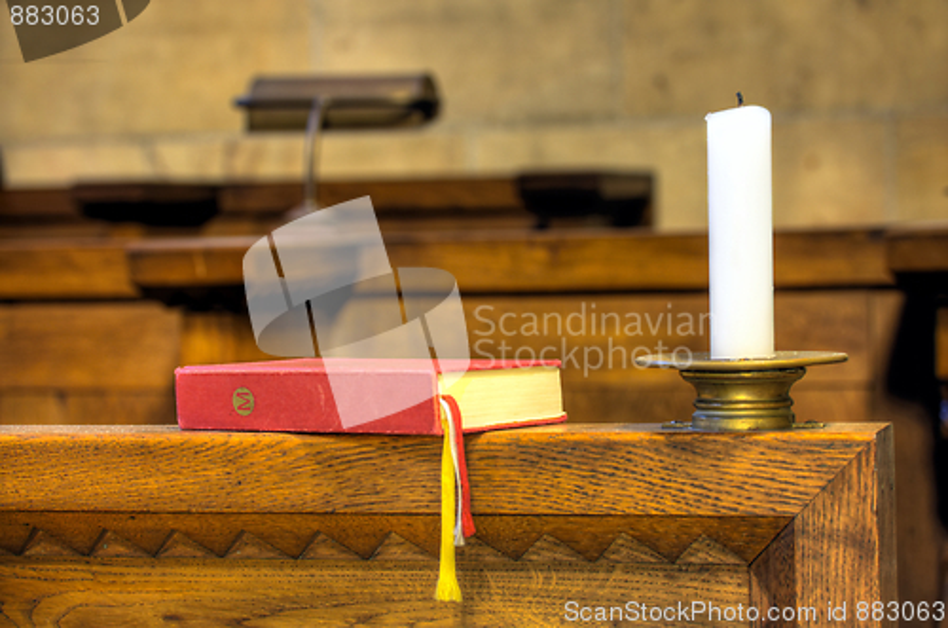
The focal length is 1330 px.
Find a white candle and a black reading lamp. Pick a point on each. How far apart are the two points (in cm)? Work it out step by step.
White candle: at (740, 234), depth ≈ 68.0 cm
Black reading lamp: at (336, 109), depth ≈ 167.8 cm
Difference in the image plane ≈ 38.0 cm
Depth difference = 167.8 − 68.0 = 99.8 cm
Straight-line distance = √(difference in the image plane² + depth difference²) = √(38.0² + 99.8²) = 106.8 cm
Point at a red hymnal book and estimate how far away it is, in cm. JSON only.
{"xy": [364, 393], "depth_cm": 68.5}
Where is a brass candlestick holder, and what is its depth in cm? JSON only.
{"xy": [742, 389], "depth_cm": 68.7}
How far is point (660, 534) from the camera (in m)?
0.69
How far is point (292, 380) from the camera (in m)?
0.69
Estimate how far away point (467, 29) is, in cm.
223.9
